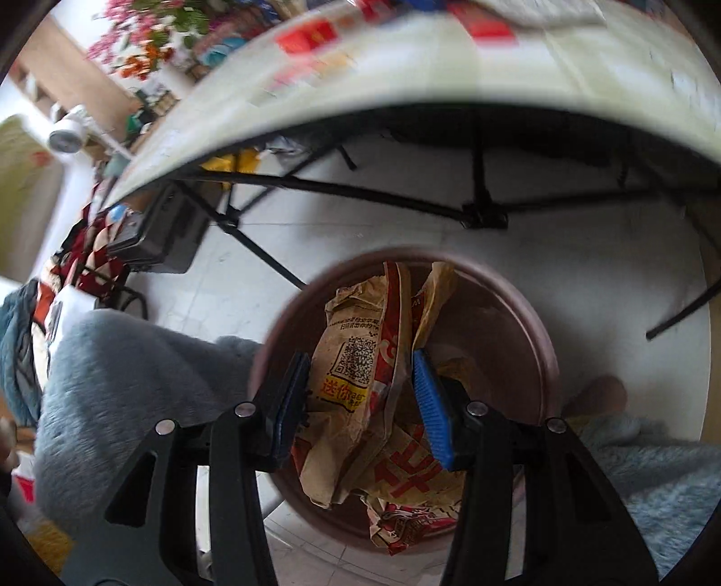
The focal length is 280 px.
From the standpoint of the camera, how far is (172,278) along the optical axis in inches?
40.69

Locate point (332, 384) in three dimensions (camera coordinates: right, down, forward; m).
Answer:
(-0.011, 0.039, 0.107)

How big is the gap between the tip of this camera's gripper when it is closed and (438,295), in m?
0.049

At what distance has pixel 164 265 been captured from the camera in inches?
36.11

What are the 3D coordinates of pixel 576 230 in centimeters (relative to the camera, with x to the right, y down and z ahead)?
(49.9, -13.7, 49.1)

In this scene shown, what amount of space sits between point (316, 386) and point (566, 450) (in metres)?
0.094

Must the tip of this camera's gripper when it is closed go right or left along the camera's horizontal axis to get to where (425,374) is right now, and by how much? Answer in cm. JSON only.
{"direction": "right", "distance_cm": 2.2}

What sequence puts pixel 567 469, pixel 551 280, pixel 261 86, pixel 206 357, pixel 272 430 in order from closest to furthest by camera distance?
pixel 567 469
pixel 272 430
pixel 261 86
pixel 206 357
pixel 551 280

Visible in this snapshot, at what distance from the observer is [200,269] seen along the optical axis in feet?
3.126

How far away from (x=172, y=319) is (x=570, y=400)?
127.9 cm

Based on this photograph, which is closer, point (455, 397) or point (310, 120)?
point (455, 397)

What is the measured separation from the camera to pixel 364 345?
0.387 feet

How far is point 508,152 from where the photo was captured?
639 mm

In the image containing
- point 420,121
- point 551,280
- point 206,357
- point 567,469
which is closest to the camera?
point 567,469

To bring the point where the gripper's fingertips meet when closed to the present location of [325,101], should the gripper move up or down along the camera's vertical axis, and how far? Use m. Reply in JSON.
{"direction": "up", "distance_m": 0.124}

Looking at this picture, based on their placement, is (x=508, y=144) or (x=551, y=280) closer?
(x=551, y=280)

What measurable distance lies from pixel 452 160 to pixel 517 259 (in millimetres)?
352

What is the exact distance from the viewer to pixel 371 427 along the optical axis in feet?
0.303

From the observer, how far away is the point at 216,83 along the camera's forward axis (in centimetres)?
30.6

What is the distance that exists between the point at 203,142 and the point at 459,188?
635 millimetres

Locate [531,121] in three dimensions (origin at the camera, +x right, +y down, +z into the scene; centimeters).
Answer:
(5.9, -5.8, 7.0)

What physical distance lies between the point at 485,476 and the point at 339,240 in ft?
2.324

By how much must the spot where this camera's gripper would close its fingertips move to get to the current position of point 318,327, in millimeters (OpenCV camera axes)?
(-45, 4, 154)

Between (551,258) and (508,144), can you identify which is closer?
(551,258)

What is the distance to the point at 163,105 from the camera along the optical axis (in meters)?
0.847

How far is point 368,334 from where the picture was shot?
122 millimetres

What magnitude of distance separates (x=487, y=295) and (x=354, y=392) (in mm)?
164
